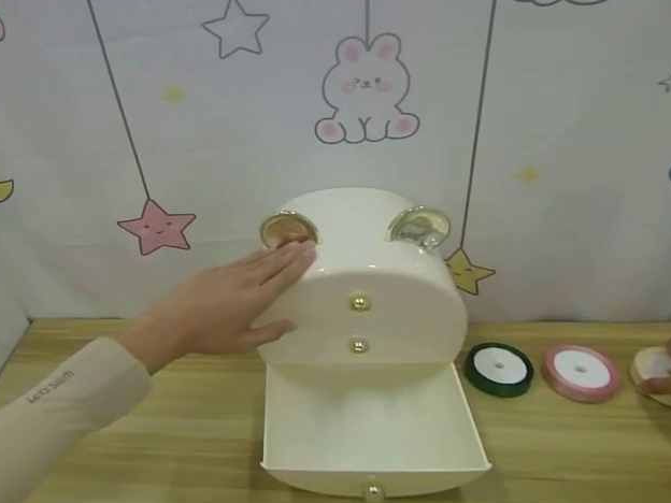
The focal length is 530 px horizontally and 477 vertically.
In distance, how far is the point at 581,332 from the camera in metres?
0.78

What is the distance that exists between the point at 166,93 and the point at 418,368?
0.44 m

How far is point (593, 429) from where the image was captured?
0.69 m

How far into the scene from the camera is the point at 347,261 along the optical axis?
25.59 inches

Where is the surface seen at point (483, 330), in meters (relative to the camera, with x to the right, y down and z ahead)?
(0.193, 0.116, 0.772)

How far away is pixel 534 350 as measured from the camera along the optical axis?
749 millimetres

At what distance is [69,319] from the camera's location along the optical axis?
2.638 ft

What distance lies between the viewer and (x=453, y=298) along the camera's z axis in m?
0.59

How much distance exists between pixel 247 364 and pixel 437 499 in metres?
0.26

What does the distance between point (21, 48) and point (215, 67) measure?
212 mm

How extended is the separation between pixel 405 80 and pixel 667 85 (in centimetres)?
25.8

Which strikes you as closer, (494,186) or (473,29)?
(473,29)

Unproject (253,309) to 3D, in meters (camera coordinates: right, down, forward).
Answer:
(-0.078, 0.061, 0.496)

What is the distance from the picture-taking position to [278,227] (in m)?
0.60

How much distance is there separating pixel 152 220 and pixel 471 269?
0.43m

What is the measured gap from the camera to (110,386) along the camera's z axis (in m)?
0.40

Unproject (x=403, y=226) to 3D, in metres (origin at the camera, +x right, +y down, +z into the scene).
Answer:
(0.068, -0.031, 0.572)

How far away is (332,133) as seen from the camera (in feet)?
2.02

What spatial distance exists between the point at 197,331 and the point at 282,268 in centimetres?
11.5

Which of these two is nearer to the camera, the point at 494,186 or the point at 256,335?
the point at 256,335
